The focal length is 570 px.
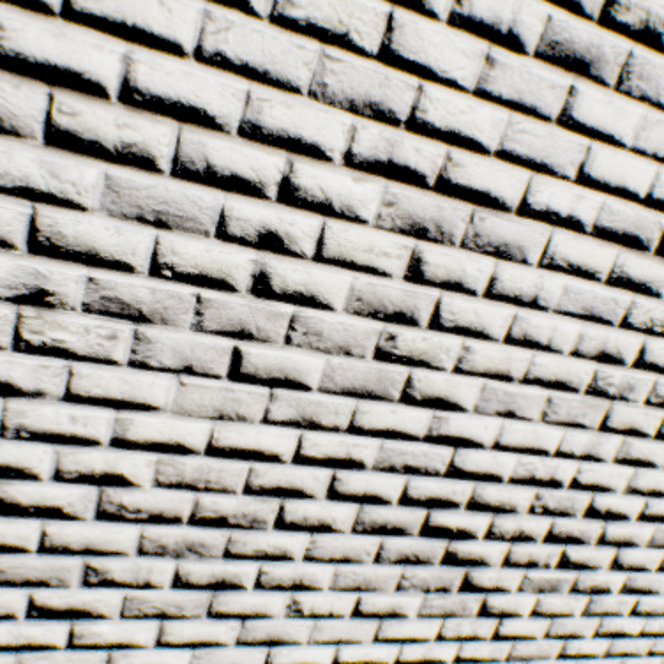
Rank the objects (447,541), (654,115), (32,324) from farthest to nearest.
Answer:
1. (447,541)
2. (654,115)
3. (32,324)

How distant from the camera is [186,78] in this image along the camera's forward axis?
112 centimetres

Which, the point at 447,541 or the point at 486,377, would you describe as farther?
the point at 447,541

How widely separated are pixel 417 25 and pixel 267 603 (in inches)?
65.8

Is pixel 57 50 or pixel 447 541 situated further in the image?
pixel 447 541

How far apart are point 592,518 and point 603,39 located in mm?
1583

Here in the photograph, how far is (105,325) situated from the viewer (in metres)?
1.27

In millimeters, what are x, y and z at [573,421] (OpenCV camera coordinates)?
(762, 282, 1923)

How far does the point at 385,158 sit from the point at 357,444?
803 mm

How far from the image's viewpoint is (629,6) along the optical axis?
1.40 m

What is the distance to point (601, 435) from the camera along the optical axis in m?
2.00

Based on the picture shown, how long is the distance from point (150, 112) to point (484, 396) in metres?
1.22

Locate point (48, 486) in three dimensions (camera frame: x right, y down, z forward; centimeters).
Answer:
(-72, 39, 138)

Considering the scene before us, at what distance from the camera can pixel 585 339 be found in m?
1.80

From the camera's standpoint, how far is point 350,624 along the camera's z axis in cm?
197

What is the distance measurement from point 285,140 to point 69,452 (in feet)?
3.03

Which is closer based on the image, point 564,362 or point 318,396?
point 318,396

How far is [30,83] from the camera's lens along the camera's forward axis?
1025mm

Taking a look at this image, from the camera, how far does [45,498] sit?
54.7 inches

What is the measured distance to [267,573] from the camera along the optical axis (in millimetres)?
1747

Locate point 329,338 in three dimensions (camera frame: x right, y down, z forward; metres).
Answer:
(-0.01, 0.01, 1.49)

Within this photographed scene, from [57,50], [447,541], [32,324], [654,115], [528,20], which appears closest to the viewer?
[57,50]

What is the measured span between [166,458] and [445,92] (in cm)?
114
